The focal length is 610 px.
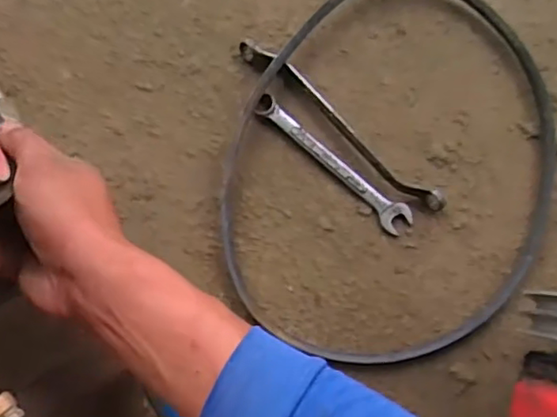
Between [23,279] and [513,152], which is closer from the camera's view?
[23,279]

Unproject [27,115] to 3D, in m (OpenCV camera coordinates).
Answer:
(-0.216, -0.080, 0.551)

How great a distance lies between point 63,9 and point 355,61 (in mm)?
265

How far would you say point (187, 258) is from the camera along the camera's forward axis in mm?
542

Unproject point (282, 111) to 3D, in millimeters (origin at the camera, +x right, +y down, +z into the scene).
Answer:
(5, -87, 550)

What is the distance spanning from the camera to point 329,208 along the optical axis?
0.56m

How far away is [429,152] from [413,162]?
18 millimetres

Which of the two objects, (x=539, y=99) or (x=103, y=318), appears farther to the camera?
(x=539, y=99)

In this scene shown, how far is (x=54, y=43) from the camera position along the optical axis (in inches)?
22.07

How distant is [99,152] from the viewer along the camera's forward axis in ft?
1.79

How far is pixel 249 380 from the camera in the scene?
0.33 metres

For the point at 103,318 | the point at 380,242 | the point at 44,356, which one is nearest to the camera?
the point at 103,318

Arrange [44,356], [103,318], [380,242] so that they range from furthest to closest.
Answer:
[380,242] > [44,356] > [103,318]

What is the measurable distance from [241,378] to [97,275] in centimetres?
10.0

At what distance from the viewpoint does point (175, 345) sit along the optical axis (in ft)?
1.12

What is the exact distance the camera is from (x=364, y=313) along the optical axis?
1.805ft

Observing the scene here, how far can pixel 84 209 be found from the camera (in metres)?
0.36

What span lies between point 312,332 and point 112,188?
21.6 centimetres

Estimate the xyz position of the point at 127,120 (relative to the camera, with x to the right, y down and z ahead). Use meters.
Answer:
(-0.132, -0.078, 0.552)

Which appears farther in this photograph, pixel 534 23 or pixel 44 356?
pixel 534 23

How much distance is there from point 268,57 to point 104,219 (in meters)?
0.25

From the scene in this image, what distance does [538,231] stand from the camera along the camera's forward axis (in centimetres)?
55.5

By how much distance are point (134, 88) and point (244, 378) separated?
1.049ft
